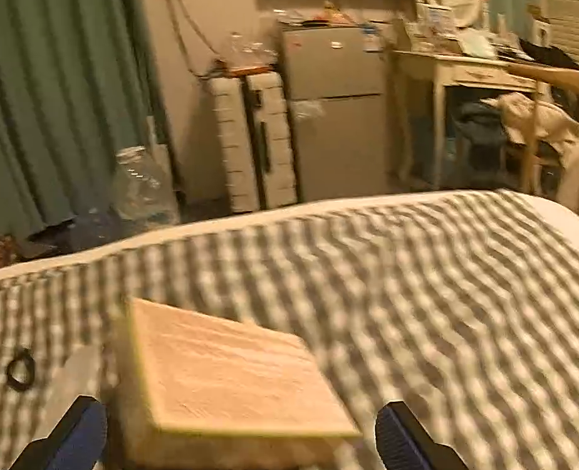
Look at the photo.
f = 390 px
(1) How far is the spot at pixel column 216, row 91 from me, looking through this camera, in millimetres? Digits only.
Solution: 1335
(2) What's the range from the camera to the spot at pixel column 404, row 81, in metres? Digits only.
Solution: 1.671
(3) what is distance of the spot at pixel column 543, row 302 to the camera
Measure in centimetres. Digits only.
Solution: 23.9
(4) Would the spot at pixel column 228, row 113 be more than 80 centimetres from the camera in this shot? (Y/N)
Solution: Y
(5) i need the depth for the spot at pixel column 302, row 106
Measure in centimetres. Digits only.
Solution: 143.4
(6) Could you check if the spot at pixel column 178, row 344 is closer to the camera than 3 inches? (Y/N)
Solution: N
